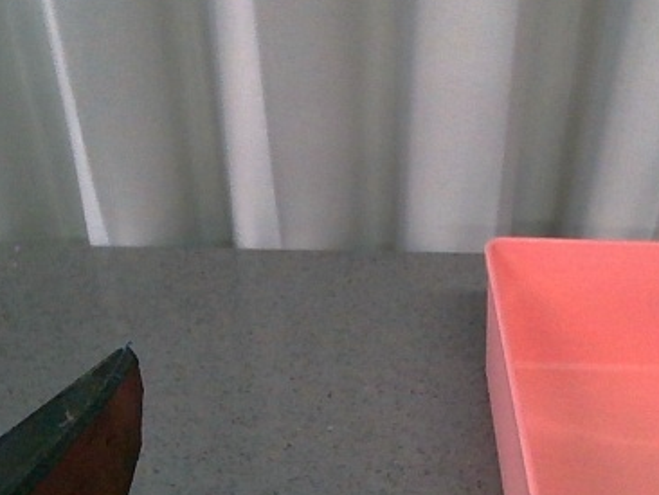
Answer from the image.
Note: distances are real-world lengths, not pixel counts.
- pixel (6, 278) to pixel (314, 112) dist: 12 in
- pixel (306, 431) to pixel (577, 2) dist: 16 in
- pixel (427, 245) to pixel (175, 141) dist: 10 in
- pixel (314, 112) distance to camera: 24 in
